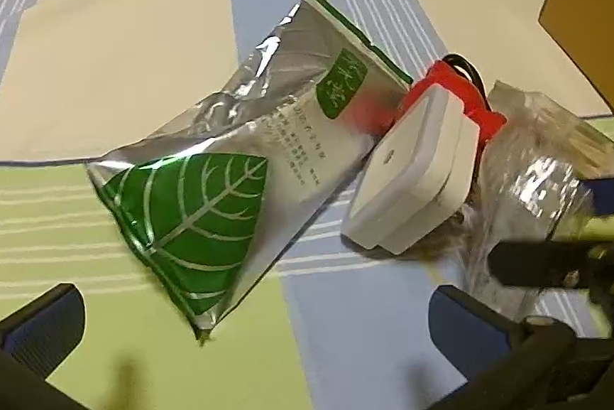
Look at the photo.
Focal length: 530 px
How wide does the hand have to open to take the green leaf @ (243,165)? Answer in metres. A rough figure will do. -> 0.06 meters
